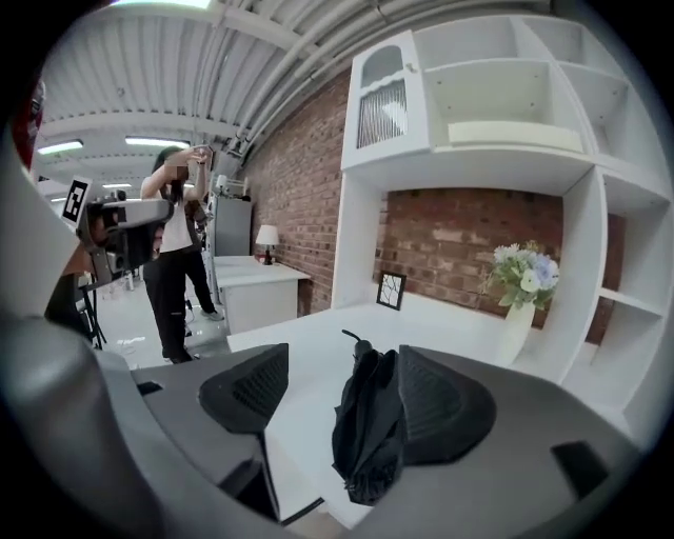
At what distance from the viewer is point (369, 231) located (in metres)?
0.661

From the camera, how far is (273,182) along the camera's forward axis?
168.6 centimetres

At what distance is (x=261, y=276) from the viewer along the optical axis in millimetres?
1038

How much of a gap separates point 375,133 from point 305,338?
2.102 ft

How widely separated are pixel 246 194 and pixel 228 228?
981mm

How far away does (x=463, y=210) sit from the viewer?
0.493 metres

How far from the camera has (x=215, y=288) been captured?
6.488 ft

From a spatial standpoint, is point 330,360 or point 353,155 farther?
point 353,155

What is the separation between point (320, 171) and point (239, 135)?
1.898 m

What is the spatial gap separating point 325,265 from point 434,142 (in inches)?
35.47

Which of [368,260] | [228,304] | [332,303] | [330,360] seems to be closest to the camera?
[330,360]

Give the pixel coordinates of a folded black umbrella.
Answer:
[369,427]

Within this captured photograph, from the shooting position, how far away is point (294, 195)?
134.1cm

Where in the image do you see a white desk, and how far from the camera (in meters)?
(259, 283), 0.929 meters

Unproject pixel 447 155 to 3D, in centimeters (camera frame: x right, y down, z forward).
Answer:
(27.0, -28.3, 29.9)

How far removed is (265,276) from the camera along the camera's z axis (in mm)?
1049

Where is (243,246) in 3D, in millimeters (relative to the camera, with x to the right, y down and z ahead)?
(-1415, -325, 2150)

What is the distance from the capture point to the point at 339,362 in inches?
13.06

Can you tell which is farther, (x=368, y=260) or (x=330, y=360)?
(x=368, y=260)
